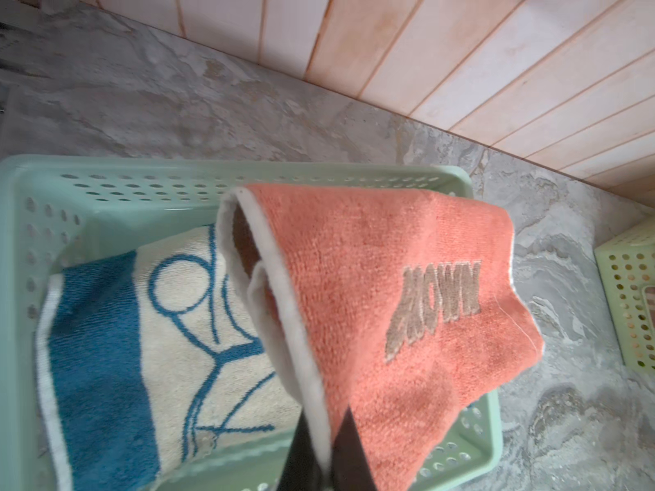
1. Quick sanity check: pixel [182, 307] more than 51 centimetres out from the camera?
no
2. How much farther into the scene does pixel [335, 94] lie than pixel [310, 470]? (Unit: centimetres) A rough figure will do. Number only.
25
3. Nearer to camera: pixel [77, 257], or pixel [86, 104]?
pixel [77, 257]
4. What is the distance between the camera and pixel [118, 55]? (Unit: centimetres) A rough figure will do. Number only.
25
5. depth from camera for pixel [122, 225]
(Unit: centimetres) A rough figure will do. Number only.
22
